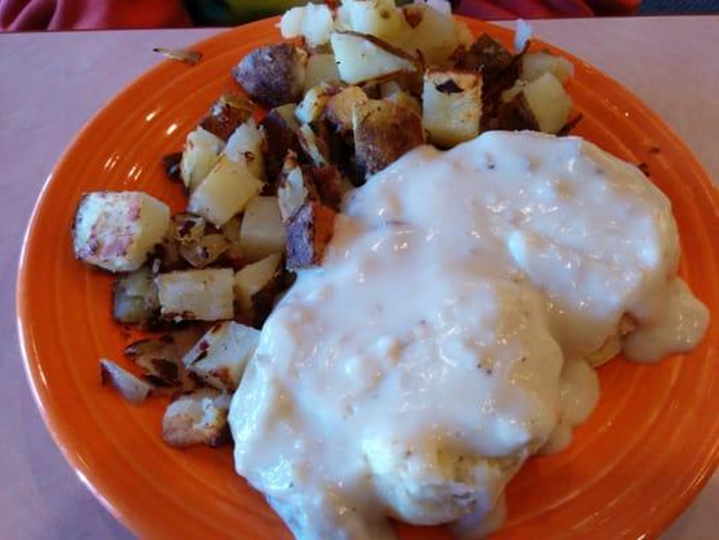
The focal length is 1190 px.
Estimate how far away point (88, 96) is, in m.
0.56
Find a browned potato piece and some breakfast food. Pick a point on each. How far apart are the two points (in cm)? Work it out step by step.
Browned potato piece: at (368, 58), depth ≈ 46.6 cm
Breakfast food: at (456, 334), depth ≈ 38.8 cm
Gap across the image ≈ 10.7 cm
Depth gap = 46.6 - 38.8 = 7.8 cm
Straight-line distance = √(gap across the image² + depth gap²) = √(10.7² + 7.8²) = 13.2 cm
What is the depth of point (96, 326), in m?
0.43
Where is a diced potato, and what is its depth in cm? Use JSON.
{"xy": [118, 228], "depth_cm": 43.1}
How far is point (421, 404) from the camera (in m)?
0.38
